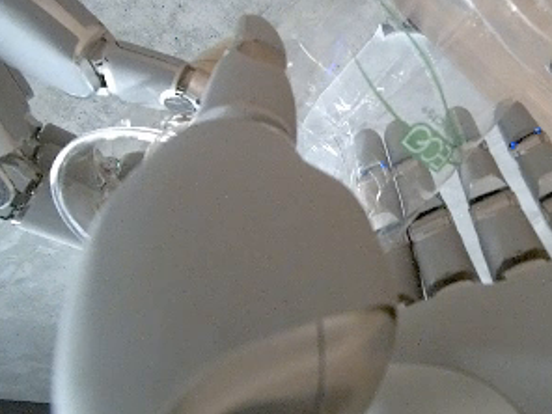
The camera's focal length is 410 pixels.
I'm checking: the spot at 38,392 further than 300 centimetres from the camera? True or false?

False.

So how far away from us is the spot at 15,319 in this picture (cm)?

131.4 centimetres.

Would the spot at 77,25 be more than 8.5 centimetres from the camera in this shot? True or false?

True.

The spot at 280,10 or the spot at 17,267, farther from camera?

The spot at 17,267.

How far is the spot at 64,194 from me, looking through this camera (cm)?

21.6 centimetres.

